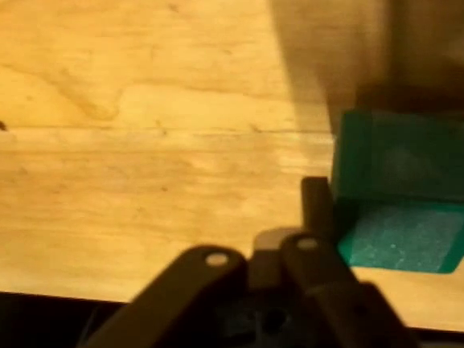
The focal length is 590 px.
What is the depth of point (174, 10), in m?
0.161
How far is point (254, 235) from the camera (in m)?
0.249
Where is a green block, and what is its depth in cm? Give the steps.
Location: (411, 156)
Edge pixels: (403, 270), (418, 114)
Size in the image = √((418 - 403)² + (270 - 114)²) = 157 px
Physical size ≈ 4.3 cm
Distance = focal length × physical size / size in the image = 590 × 4.3 / 157 = 16.2 cm
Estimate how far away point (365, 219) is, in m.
0.148
